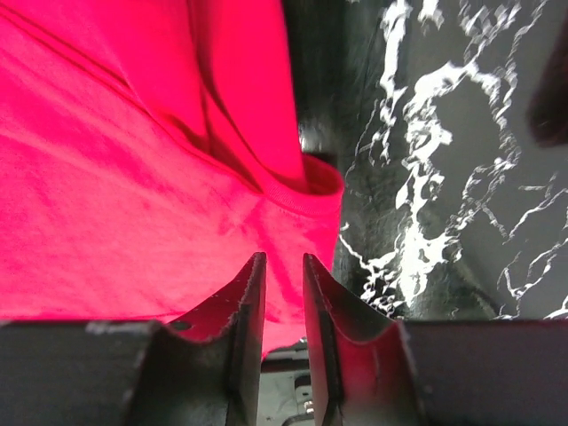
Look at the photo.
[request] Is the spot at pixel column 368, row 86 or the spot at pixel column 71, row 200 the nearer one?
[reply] The spot at pixel column 368, row 86
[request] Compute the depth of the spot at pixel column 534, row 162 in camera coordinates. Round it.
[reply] 0.20 m
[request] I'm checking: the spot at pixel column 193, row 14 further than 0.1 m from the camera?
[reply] Yes
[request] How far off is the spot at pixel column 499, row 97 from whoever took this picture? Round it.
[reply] 0.18 m
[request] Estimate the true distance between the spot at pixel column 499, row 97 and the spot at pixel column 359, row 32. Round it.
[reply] 0.08 m
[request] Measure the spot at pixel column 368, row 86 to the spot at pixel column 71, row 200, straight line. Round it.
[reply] 0.18 m
